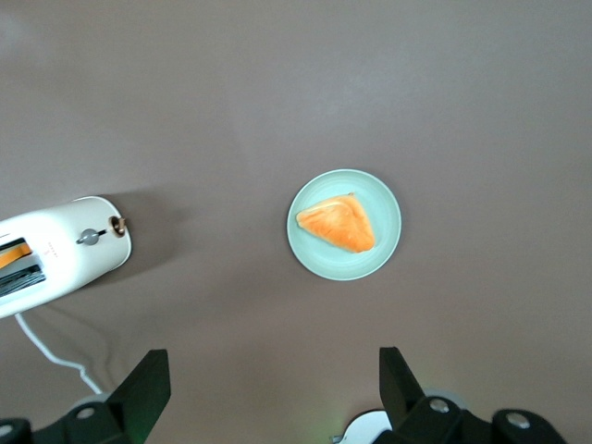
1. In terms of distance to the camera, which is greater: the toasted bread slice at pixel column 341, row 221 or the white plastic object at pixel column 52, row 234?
The toasted bread slice
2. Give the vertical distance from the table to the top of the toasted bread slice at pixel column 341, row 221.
Approx. 42 mm
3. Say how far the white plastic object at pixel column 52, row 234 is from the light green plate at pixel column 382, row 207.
Approx. 509 mm
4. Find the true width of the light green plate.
Approx. 199 mm
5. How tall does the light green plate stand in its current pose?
Approx. 16 mm
